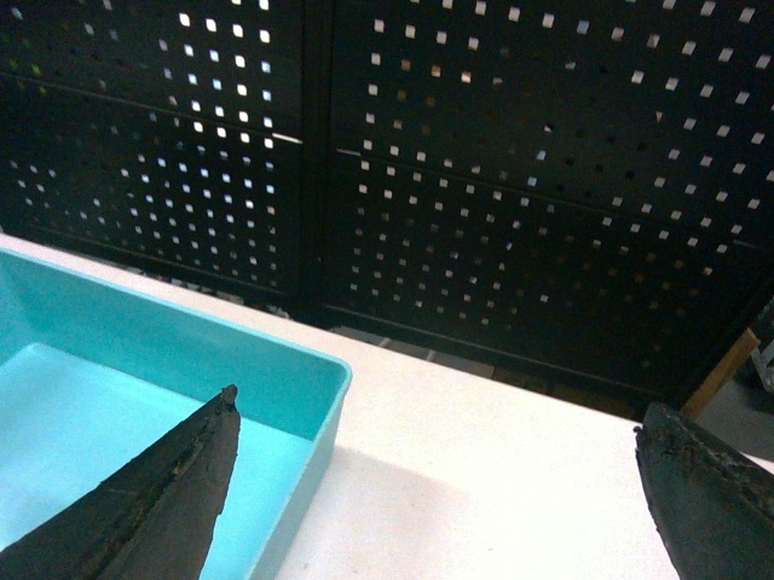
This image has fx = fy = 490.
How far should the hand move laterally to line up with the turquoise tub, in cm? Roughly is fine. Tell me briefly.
My estimate is 27 centimetres left.
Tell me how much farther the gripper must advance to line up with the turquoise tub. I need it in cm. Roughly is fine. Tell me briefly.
The turquoise tub is 26 centimetres ahead.
